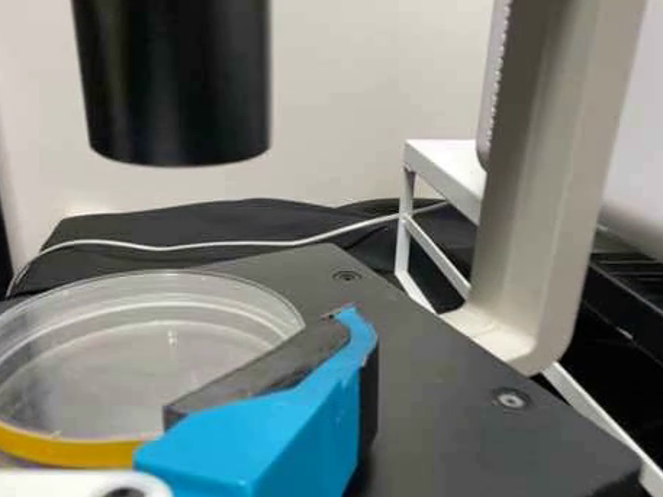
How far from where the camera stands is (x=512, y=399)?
202mm

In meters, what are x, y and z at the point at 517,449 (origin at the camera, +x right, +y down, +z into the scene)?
(0.052, 0.056, 0.181)

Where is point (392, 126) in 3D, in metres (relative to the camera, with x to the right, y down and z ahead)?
(0.096, -0.191, 1.027)

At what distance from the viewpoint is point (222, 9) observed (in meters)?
0.141

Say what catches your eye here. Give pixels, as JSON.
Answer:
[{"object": "petri dish", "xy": [67, 445]}]

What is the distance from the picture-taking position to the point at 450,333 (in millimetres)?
237

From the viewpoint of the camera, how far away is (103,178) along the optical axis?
0.966m

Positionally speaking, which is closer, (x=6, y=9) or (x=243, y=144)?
(x=243, y=144)

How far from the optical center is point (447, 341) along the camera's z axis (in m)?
0.233

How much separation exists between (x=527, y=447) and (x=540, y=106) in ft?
0.376

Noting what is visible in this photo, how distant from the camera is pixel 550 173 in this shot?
0.751ft

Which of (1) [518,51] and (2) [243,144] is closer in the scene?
(2) [243,144]

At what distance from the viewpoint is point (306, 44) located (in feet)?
3.101

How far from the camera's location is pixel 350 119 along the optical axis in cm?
100.6

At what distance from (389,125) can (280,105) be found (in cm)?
17.5

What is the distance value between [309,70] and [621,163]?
2.171 feet

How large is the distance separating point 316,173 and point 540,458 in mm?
873
